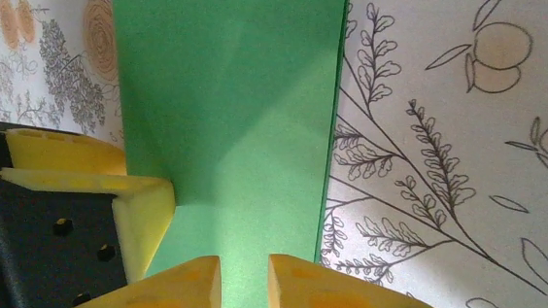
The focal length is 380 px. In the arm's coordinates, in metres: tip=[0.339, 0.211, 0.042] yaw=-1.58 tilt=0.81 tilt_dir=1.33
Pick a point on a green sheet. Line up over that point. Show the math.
Green sheet: at (229, 23)
Spot straight below the gripper: (316, 226)
Error right in the image ≈ -0.033 m
Error up in the image ≈ 0.059 m
Image right, in the arm's axes = (cos(yaw), sin(yaw)) = (cos(-1.58), sin(-1.58)) = (-0.009, -1.000)
Image up, in the arm's axes = (-sin(yaw), cos(yaw)) = (1.000, -0.009)
Move = error right × image right + error up × image up = -0.033 × (-0.009, -1.000) + 0.059 × (1.000, -0.009) = (0.059, 0.032) m
Goal = tip + move = (0.339, 0.211) + (0.059, 0.032) = (0.398, 0.243) m
Length of the move = √(0.059² + 0.032²) = 0.067 m
Lined up before the move (within 0.02 m)? 0.067 ≥ 0.02, so no
